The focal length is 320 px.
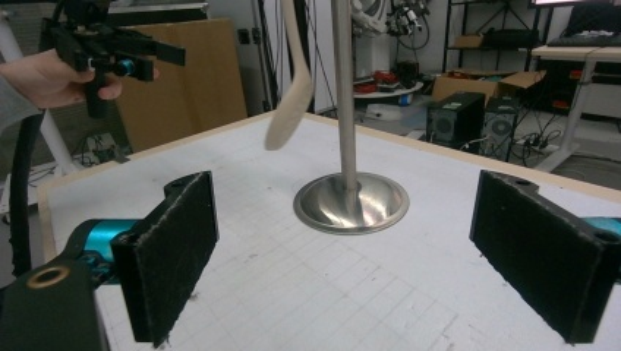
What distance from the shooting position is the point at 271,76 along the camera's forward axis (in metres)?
1.787

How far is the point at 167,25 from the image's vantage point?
1782 millimetres

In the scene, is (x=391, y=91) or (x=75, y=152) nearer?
(x=75, y=152)

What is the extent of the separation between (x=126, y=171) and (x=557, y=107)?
2833mm

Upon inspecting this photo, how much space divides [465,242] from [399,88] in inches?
118.89

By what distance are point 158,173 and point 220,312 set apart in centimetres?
35.8

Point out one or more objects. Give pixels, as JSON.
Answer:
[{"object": "spoon", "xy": [289, 110]}]

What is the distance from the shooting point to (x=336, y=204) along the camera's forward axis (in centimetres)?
39.4

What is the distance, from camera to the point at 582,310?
0.206 ft

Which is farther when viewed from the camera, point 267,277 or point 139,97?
point 139,97

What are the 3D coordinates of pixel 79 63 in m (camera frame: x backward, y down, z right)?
(-0.334, -0.118, -0.243)

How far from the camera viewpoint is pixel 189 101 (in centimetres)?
198.1

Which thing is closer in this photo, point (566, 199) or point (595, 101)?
point (566, 199)

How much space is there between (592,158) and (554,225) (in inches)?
87.20

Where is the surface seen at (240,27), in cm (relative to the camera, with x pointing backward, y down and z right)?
(-229.9, -107.4, -50.3)

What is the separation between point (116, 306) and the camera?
0.291 meters

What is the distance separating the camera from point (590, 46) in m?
1.238

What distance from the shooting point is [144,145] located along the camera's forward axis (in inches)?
75.41
